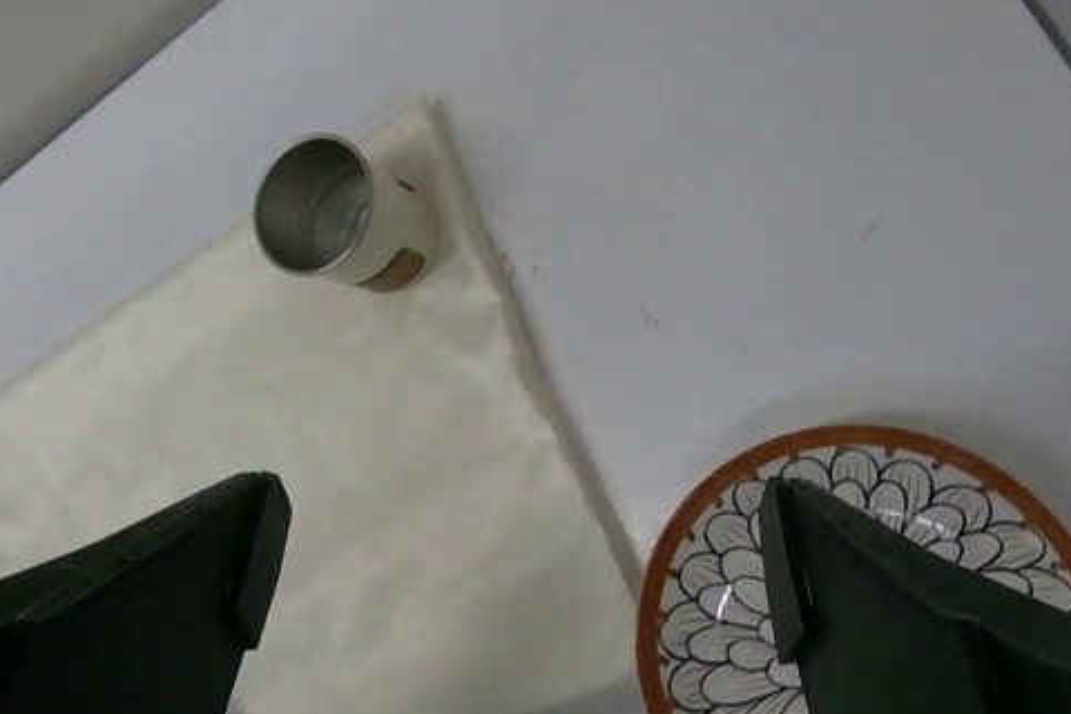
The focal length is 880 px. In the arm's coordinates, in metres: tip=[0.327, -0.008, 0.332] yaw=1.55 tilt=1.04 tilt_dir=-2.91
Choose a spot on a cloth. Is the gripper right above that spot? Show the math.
Cloth: at (456, 601)
Going straight down, the gripper lands at: (797, 491)
Offset right in the picture ≈ -0.192 m
Offset up in the picture ≈ -0.064 m
Picture right, in the arm's axes = (cos(yaw), sin(yaw)) = (cos(1.55), sin(1.55)) = (0.021, 1.000)
Picture up, in the arm's axes = (-sin(yaw), cos(yaw)) = (-1.000, 0.021)
Move = offset right × picture right + offset up × picture up = -0.192 × (0.021, 1.000) + (-0.064) × (-1.000, 0.021) = (0.060, -0.193) m
New position = tip + move = (0.327, -0.008) + (0.060, -0.193) = (0.387, -0.201) m
Distance to move = √(0.060² + (-0.193)²) = 0.202 m
Lined up (within 0.02 m)? 0.202 ≥ 0.02, so no
